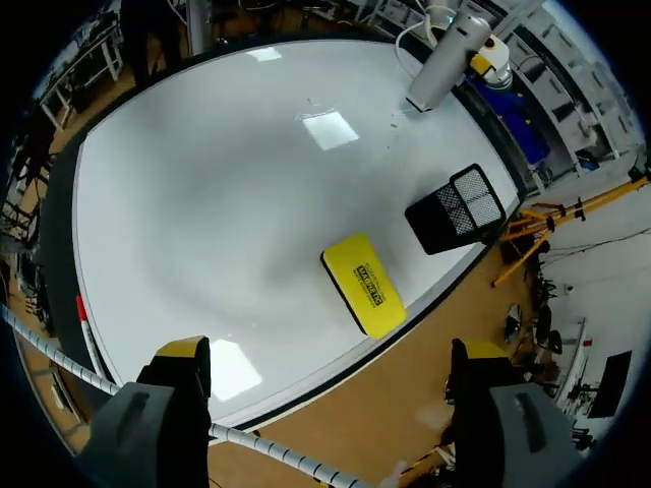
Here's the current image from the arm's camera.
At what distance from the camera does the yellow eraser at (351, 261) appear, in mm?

216 mm

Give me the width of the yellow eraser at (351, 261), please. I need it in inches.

2 in

